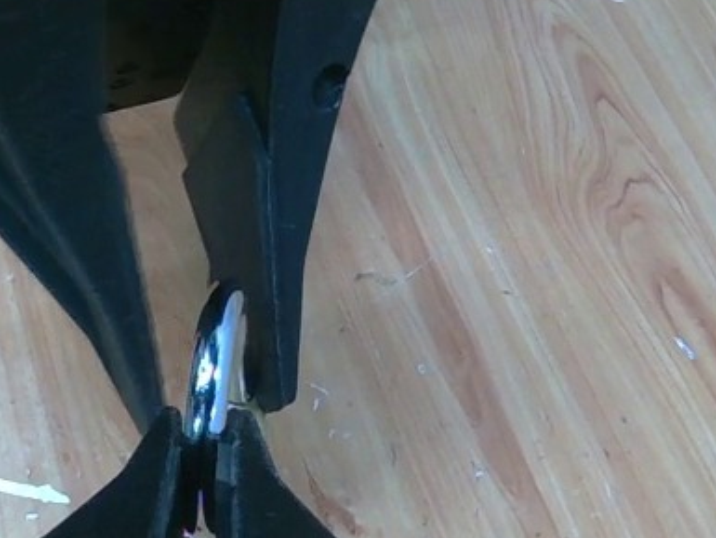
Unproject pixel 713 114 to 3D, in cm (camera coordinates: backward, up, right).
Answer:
(-36.9, 6.5, 14.9)

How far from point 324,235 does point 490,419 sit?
8.7 cm

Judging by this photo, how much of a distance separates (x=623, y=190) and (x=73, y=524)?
11.57 inches

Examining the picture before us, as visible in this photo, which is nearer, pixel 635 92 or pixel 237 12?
pixel 237 12

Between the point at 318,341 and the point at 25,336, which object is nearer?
the point at 25,336

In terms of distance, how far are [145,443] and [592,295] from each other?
9.08 inches

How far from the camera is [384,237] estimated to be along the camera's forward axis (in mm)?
301

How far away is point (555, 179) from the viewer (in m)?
0.33

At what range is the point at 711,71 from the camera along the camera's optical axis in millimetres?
380

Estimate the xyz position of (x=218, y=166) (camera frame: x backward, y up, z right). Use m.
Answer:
(-0.180, 0.023, -0.032)

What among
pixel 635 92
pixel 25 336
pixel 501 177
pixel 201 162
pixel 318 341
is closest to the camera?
pixel 201 162

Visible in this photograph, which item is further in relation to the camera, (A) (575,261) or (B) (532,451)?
(A) (575,261)

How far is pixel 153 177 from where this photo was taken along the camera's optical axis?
0.29 m

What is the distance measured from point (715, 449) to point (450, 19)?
0.653 feet

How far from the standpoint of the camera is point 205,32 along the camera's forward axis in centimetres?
16.5

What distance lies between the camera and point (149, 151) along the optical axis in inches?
11.47

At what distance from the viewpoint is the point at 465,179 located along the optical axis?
0.32 meters

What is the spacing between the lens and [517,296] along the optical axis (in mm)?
305

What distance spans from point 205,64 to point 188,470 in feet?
0.31

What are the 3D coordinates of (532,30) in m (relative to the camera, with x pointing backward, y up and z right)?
(-0.365, 0.102, 0.073)

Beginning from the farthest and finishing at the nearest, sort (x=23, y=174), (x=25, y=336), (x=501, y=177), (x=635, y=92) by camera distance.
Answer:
(x=635, y=92), (x=501, y=177), (x=25, y=336), (x=23, y=174)

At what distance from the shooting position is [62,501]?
23.1cm

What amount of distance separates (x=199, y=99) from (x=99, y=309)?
59 millimetres
